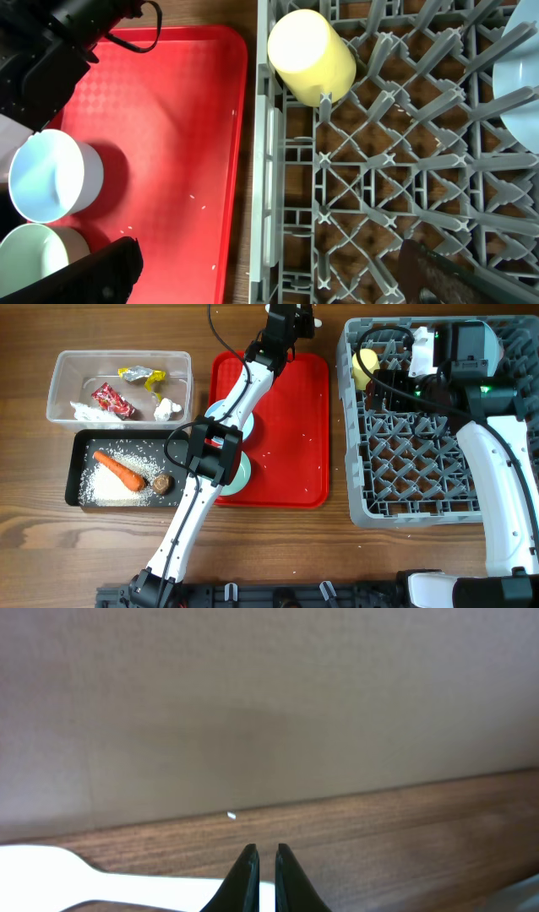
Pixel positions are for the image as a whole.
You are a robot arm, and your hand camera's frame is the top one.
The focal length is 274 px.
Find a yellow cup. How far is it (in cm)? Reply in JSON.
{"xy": [307, 54], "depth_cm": 23.4}
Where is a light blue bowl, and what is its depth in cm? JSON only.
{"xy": [46, 177], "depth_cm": 37.7}
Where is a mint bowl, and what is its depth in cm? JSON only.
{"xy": [30, 253], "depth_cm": 36.2}
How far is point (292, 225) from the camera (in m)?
0.310
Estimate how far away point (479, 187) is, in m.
0.274
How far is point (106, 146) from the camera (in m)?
0.387
